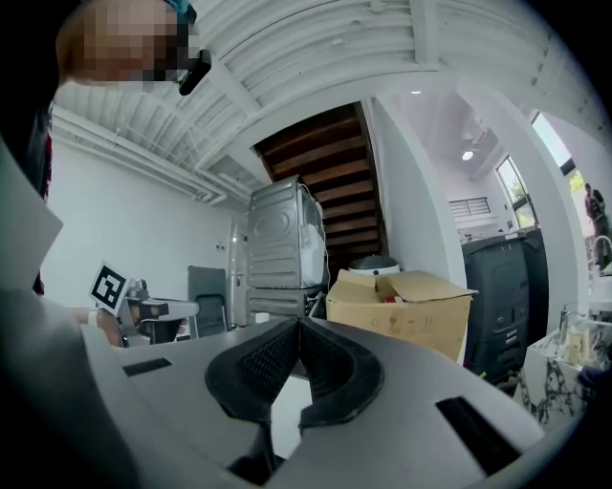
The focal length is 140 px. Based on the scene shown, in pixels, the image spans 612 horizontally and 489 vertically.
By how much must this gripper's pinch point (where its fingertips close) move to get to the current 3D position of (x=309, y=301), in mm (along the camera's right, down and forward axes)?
(31, 312, 782)

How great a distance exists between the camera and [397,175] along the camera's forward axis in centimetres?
108.8

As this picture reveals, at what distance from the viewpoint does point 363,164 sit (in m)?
1.501

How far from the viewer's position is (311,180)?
174.1 cm

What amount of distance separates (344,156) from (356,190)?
0.446 meters

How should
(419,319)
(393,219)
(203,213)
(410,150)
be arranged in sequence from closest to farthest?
(419,319) → (410,150) → (393,219) → (203,213)

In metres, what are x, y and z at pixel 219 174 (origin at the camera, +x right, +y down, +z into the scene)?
(-1.141, -0.933, 1.639)

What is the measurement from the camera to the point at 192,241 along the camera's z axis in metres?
1.887

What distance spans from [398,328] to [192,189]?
2.765m

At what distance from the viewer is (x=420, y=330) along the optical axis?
1.190 ft

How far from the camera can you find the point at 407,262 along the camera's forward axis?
4.024ft

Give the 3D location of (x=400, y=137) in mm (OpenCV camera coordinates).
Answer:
(657, -749, 760)

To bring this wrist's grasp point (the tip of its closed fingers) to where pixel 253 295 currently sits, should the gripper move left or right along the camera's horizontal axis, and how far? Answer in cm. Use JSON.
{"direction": "left", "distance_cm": 37.6}

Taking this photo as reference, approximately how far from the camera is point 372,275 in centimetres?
94.5

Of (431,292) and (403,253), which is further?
(403,253)

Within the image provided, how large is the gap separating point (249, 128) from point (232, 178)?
0.790m

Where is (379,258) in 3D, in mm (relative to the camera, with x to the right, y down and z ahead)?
(719, 136, 1321)

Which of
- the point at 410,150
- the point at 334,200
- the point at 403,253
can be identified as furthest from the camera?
the point at 334,200

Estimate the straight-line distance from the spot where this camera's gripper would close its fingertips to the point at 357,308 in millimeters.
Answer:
447

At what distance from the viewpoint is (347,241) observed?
2314 mm

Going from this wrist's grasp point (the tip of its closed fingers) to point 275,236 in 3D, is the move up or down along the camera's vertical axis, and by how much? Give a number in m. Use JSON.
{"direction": "up", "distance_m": 0.111}

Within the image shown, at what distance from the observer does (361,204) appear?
1.869 metres

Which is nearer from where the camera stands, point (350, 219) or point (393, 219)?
point (393, 219)

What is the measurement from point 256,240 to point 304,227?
383 millimetres

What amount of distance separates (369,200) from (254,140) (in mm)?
1594

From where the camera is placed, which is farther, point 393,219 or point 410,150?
point 393,219

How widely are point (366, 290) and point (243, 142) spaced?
5.918ft
